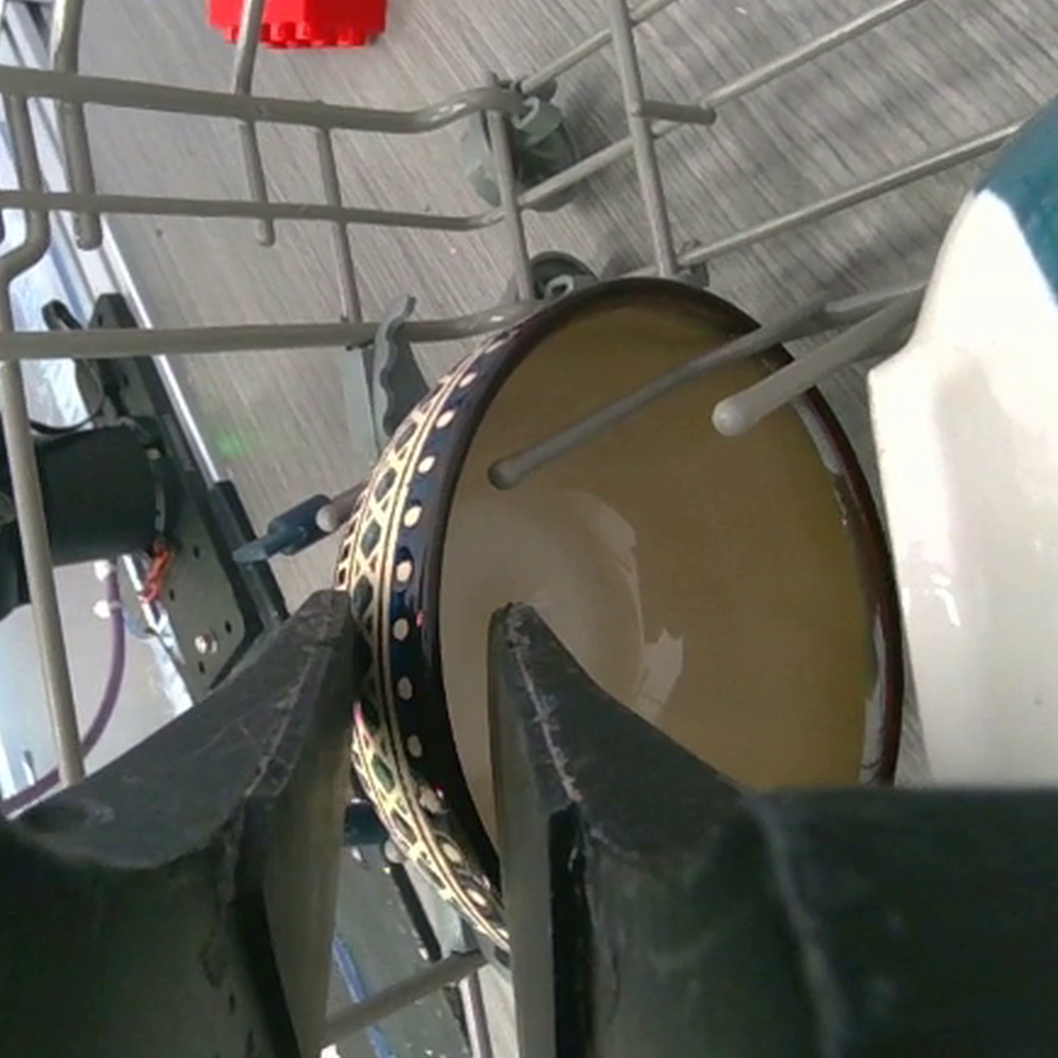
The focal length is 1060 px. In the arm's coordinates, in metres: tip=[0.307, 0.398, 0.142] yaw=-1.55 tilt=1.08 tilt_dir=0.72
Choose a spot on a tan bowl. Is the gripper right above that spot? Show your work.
Tan bowl: at (686, 544)
Where the gripper would land: (625, 570)
Offset right in the image ≈ 0.002 m
Offset up in the image ≈ 0.003 m
Image right, in the arm's axes = (cos(yaw), sin(yaw)) = (cos(-1.55), sin(-1.55)) = (0.021, -1.000)
Image up, in the arm's axes = (-sin(yaw), cos(yaw)) = (1.000, 0.021)
Move = offset right × image right + offset up × image up = 0.002 × (0.021, -1.000) + 0.003 × (1.000, 0.021) = (0.003, -0.002) m
Goal = tip + move = (0.307, 0.398) + (0.003, -0.002) = (0.310, 0.396) m
Length of the move = √(0.003² + (-0.002)²) = 0.004 m
Lined up (within 0.02 m)? 0.004 < 0.02, so yes
